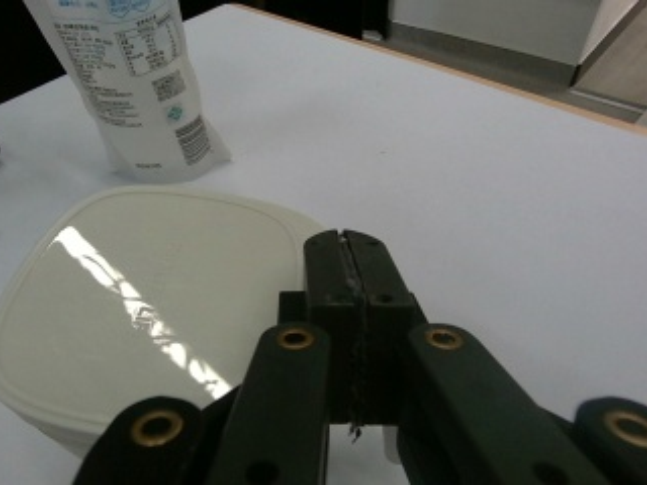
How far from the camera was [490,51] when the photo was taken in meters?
1.633

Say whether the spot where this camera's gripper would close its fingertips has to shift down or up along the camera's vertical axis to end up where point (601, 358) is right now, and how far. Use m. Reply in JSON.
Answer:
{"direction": "down", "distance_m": 0.048}

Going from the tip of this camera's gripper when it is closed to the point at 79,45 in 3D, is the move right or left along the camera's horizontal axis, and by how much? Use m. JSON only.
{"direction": "left", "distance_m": 0.144}

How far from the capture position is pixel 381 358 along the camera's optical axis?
0.083 m

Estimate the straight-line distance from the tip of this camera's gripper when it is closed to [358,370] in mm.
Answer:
33

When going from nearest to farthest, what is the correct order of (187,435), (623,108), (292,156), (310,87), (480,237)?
(187,435) < (480,237) < (292,156) < (310,87) < (623,108)

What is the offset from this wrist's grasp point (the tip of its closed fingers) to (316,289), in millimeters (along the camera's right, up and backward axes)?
(-5, -1, 25)

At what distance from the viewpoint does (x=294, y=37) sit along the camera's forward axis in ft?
1.558

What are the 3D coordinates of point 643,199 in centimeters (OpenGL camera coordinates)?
(20.6, 2.8, -29.2)

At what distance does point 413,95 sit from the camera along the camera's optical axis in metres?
0.386

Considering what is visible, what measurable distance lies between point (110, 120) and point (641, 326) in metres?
0.331

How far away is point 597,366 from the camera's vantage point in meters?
0.218

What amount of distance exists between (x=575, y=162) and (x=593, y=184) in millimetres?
24

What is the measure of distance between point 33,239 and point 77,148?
10.3cm

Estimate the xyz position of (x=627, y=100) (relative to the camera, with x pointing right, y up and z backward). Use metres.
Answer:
(0.995, 0.467, -1.481)

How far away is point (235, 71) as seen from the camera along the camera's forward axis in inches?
16.99

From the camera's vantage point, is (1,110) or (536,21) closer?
(1,110)

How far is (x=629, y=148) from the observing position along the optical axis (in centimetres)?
32.7

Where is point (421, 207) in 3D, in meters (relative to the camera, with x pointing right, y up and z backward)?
(0.065, 0.024, -0.296)

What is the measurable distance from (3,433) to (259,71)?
357 mm

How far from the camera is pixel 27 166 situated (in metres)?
0.354

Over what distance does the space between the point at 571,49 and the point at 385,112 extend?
4.827 feet

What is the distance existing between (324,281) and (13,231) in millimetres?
310

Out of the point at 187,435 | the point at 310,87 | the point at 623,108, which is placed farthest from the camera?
the point at 623,108

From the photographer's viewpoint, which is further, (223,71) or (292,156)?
(223,71)

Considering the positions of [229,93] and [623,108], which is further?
[623,108]

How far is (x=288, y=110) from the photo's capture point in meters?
0.382
